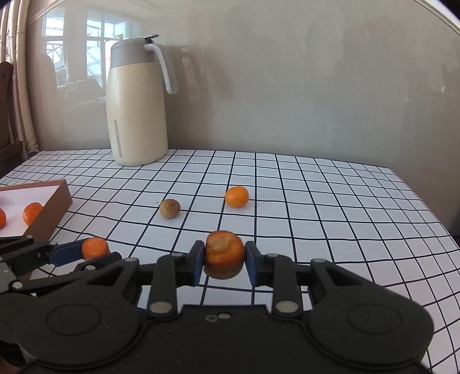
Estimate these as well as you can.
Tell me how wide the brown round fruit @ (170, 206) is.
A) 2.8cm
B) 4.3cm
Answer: A
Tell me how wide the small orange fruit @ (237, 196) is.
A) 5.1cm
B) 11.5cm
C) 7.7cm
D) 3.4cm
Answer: D
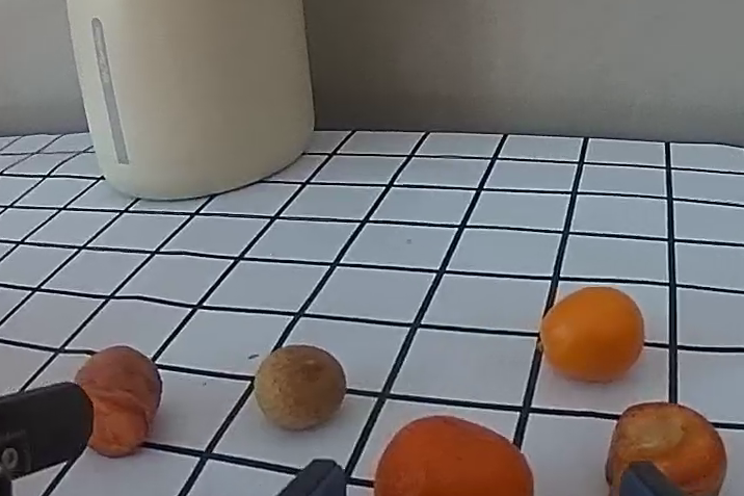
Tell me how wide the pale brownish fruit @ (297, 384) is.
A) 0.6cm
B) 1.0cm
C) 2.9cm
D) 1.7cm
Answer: C
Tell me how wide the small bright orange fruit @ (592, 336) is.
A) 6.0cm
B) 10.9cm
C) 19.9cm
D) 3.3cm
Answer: D
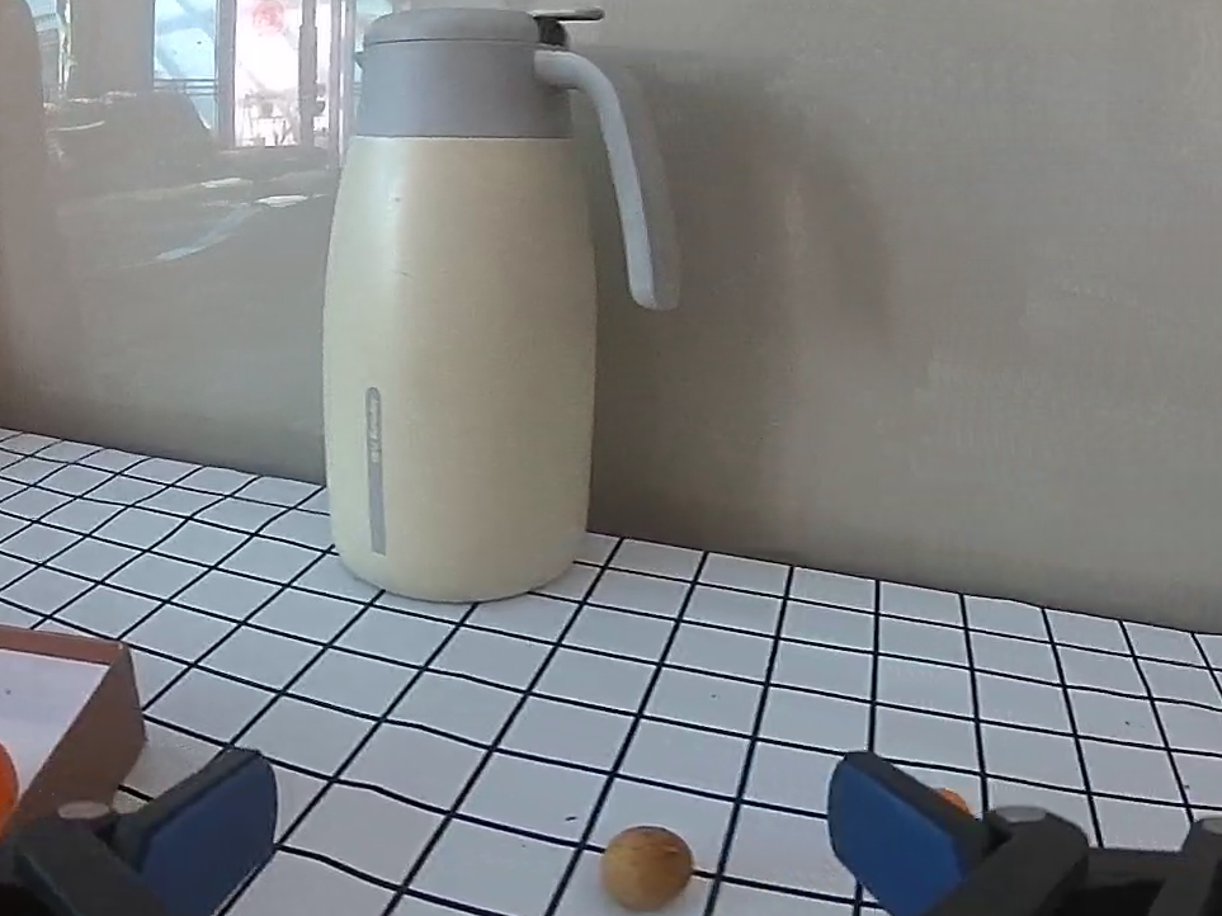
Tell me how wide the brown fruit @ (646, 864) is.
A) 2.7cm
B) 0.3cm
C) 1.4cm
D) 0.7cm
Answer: A
